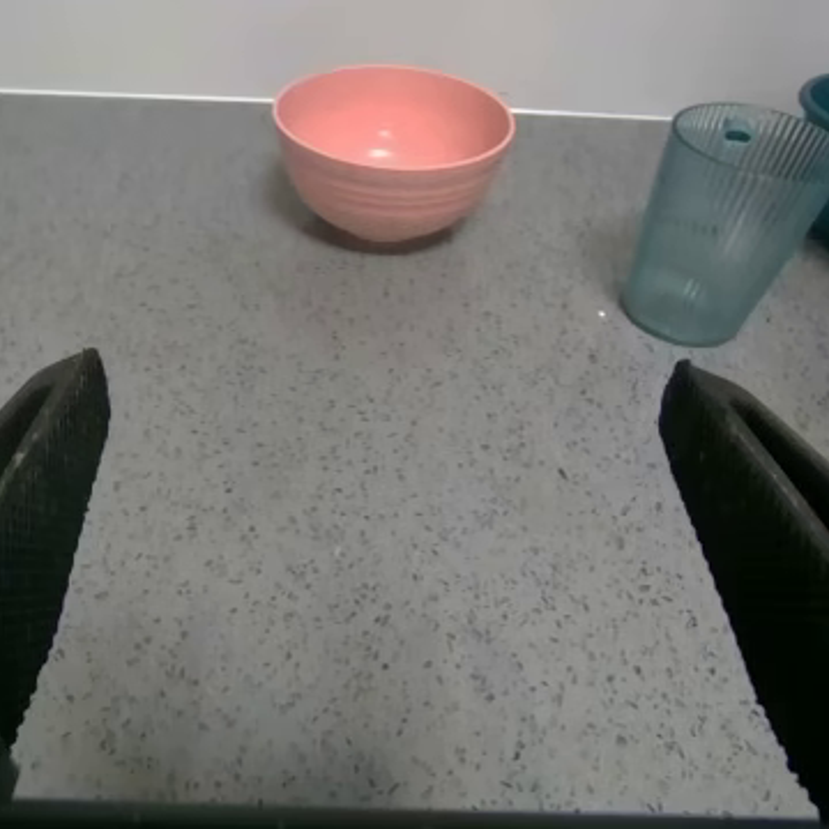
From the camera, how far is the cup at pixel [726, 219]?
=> 0.362 m
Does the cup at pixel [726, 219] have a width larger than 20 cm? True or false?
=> false
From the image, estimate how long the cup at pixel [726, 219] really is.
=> 0.131 m
